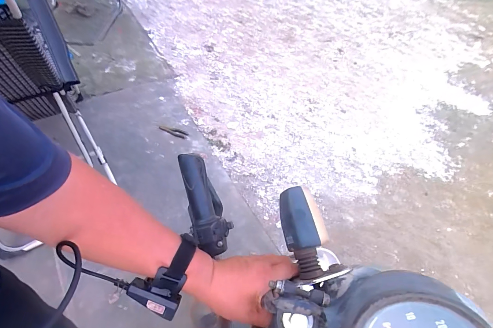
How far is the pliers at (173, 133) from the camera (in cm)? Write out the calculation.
Opposite edges: (158, 126), (188, 136)
Physical size across the line of sight ≈ 17.1 cm
Size in the image = √((188 − 158)² + (136 − 126)²) = 32 px
Focal length ≈ 280 px
Depth = focal length × physical size ÷ size in the image = 280 × 17.1 ÷ 32 = 149.6 cm
